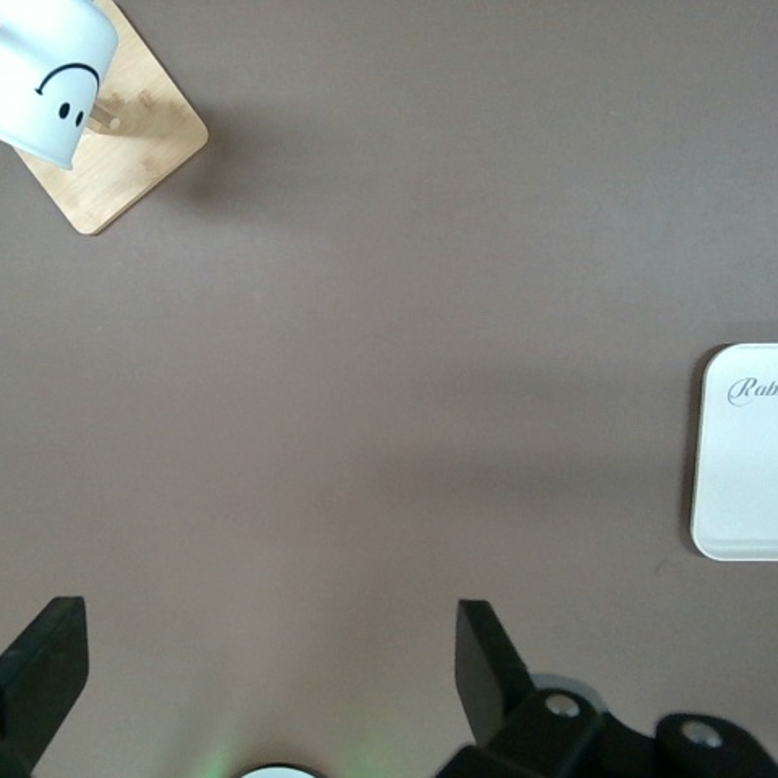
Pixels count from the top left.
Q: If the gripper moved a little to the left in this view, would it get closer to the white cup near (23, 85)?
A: yes
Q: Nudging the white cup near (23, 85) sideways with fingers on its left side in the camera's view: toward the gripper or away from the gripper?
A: toward the gripper
